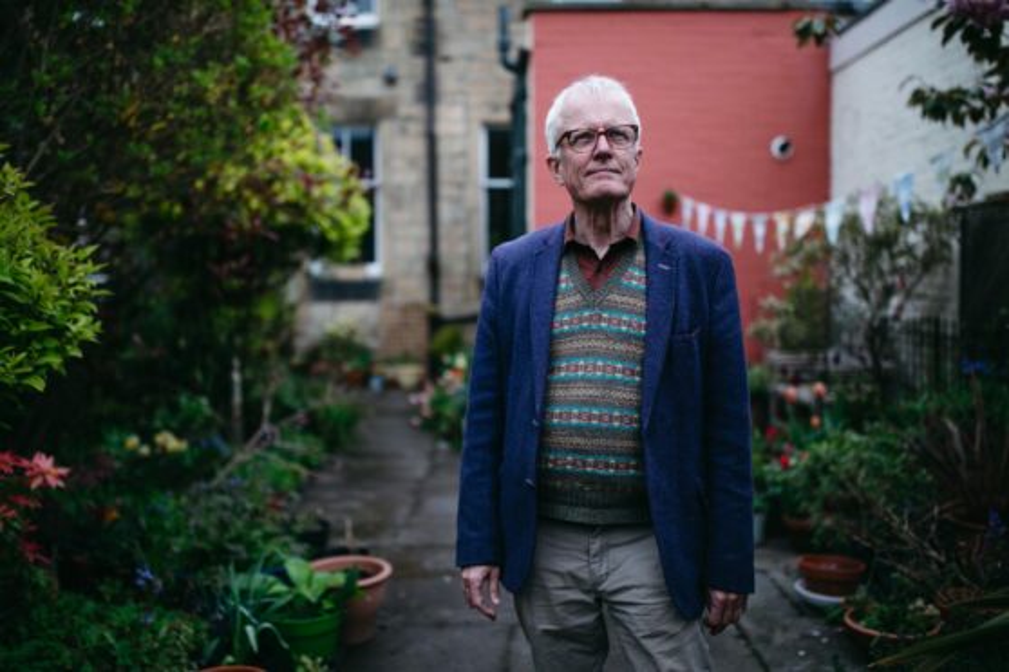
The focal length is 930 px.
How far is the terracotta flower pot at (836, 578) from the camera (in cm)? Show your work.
Edge pixels: (797, 566), (864, 573)
Physical size ≈ 32.9 cm
Apparent size = sqrt((864 - 797)^2 + (573 - 566)^2) = 67 px
Depth = focal length * physical size / apparent size = 930 * 32.9 / 67 = 456.7 cm
